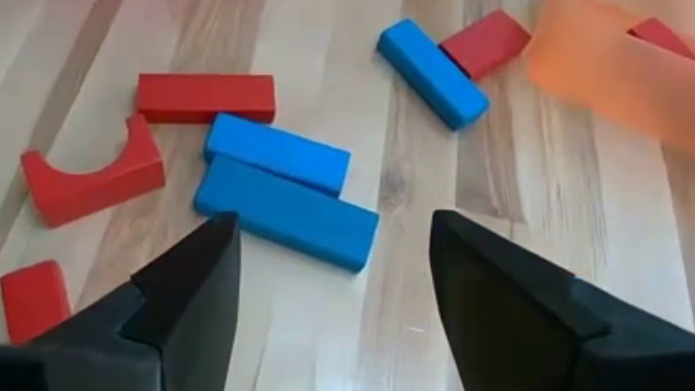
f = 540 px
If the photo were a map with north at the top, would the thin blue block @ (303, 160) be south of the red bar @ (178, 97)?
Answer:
Yes.
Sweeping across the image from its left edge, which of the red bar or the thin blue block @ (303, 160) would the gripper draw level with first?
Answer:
The red bar.
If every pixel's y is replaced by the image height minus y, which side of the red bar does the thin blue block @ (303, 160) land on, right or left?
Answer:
Right.
